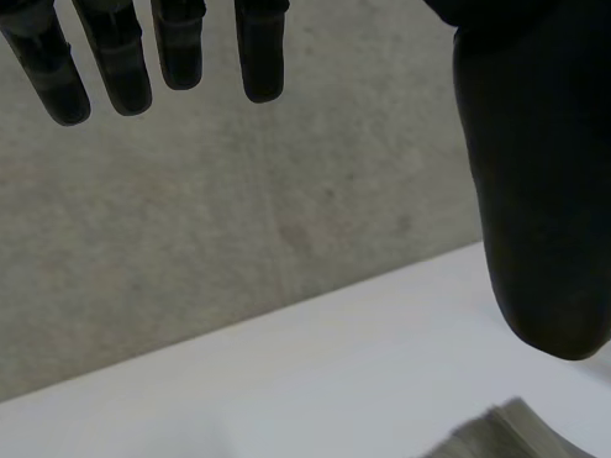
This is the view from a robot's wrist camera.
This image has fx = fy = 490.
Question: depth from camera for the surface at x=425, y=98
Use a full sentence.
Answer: The surface at x=425, y=98 is at a depth of 75.7 cm.

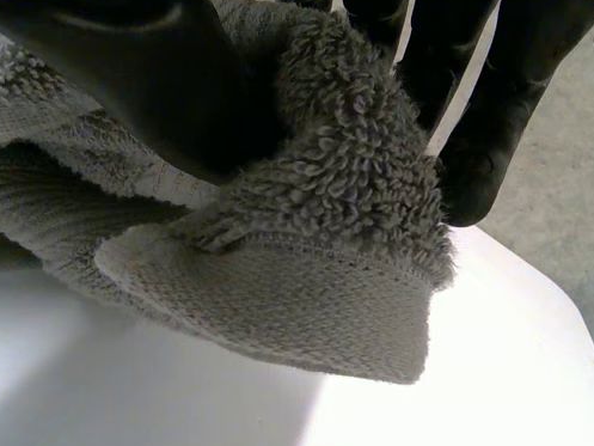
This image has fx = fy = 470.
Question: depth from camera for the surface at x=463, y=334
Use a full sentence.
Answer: The surface at x=463, y=334 is at a depth of 37.8 cm.

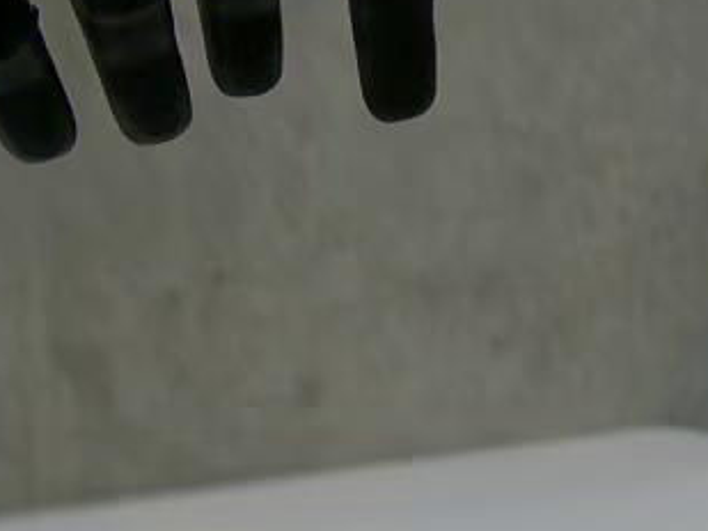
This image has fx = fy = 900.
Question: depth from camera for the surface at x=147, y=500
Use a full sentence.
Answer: The surface at x=147, y=500 is at a depth of 67.3 cm.

